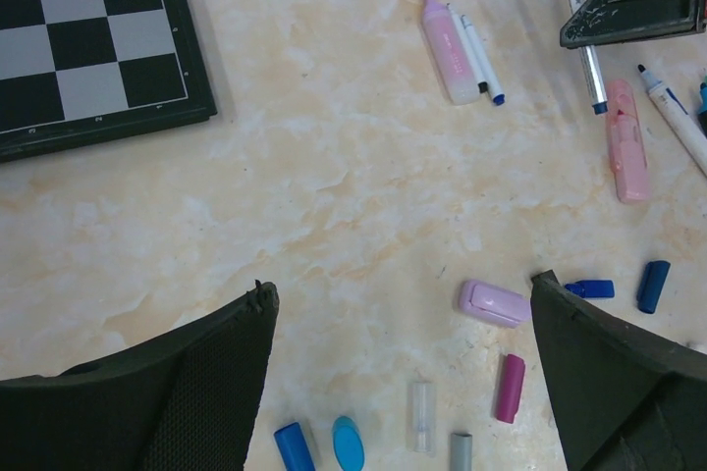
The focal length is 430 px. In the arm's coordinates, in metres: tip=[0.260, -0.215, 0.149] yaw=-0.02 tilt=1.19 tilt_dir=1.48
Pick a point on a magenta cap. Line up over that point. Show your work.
Magenta cap: pixel (515, 363)
Where the gripper would land: (371, 329)
Gap right in the picture ≈ 0.092 m
Gap up in the picture ≈ -0.021 m
Picture right, in the arm's axes = (cos(yaw), sin(yaw)) = (cos(-0.02), sin(-0.02)) = (1.000, -0.020)
Picture up, in the arm's axes = (-sin(yaw), cos(yaw)) = (0.020, 1.000)
Move = gap right × picture right + gap up × picture up = 0.092 × (1.000, -0.020) + (-0.021) × (0.020, 1.000) = (0.092, -0.023) m
New position = tip + move = (0.260, -0.215) + (0.092, -0.023) = (0.352, -0.238) m
Length of the move = √(0.092² + (-0.023)²) = 0.095 m
Lined up to begin with (within 0.02 m)? 0.095 ≥ 0.02, so no
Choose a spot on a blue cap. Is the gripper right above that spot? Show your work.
Blue cap: pixel (656, 270)
Where the gripper would land: (371, 329)
Gap right in the picture ≈ 0.209 m
Gap up in the picture ≈ 0.045 m
Picture right, in the arm's axes = (cos(yaw), sin(yaw)) = (cos(-0.02), sin(-0.02)) = (1.000, -0.020)
Picture up, in the arm's axes = (-sin(yaw), cos(yaw)) = (0.020, 1.000)
Move = gap right × picture right + gap up × picture up = 0.209 × (1.000, -0.020) + 0.045 × (0.020, 1.000) = (0.210, 0.041) m
New position = tip + move = (0.260, -0.215) + (0.210, 0.041) = (0.470, -0.174) m
Length of the move = √(0.210² + 0.041²) = 0.214 m
Lined up (within 0.02 m)? 0.214 ≥ 0.02, so no
